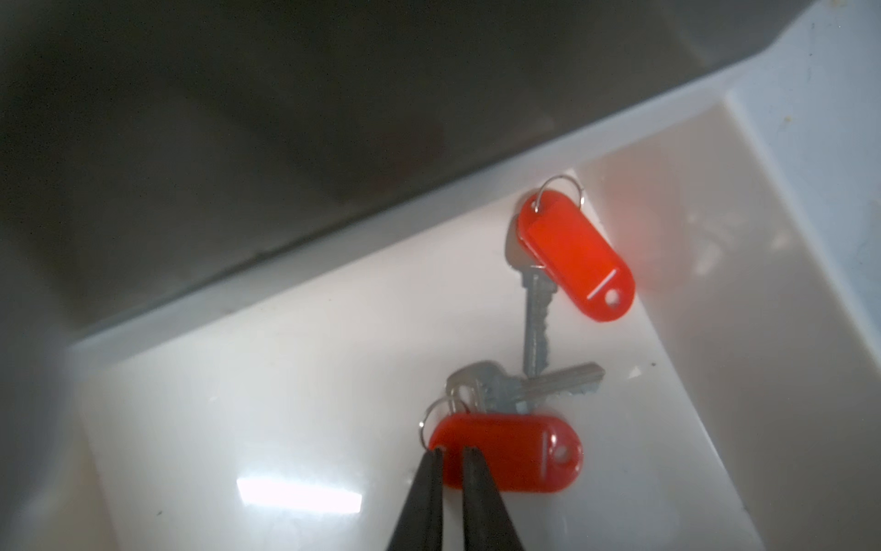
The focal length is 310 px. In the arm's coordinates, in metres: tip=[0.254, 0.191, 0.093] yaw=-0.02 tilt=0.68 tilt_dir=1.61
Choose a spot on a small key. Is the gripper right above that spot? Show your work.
Small key: at (500, 393)
Where the gripper would land: (447, 462)
Offset right in the image ≈ 0.019 m
Offset up in the image ≈ 0.017 m
Image right, in the arm's axes = (cos(yaw), sin(yaw)) = (cos(-0.02), sin(-0.02)) = (1.000, -0.020)
Image up, in the arm's axes = (-sin(yaw), cos(yaw)) = (0.020, 1.000)
Move = offset right × image right + offset up × image up = 0.019 × (1.000, -0.020) + 0.017 × (0.020, 1.000) = (0.019, 0.017) m
New position = tip + move = (0.254, 0.191) + (0.019, 0.017) = (0.273, 0.208) m
Distance to move = √(0.019² + 0.017²) = 0.025 m
Lined up (within 0.02 m)? 0.025 ≥ 0.02, so no
